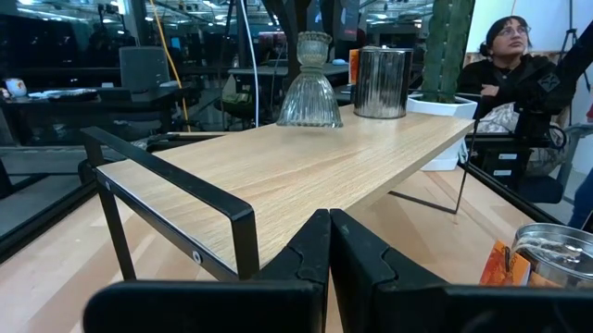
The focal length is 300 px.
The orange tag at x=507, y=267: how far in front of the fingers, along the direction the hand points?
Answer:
Around 4.4 inches forward.
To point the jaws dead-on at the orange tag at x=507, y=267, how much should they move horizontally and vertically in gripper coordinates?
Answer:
Go 6.5 inches right and 4.3 inches down.
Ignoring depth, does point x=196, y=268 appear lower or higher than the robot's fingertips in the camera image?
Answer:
In the camera image, point x=196, y=268 appears lower than the robot's fingertips.
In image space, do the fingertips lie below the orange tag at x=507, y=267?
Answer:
No.
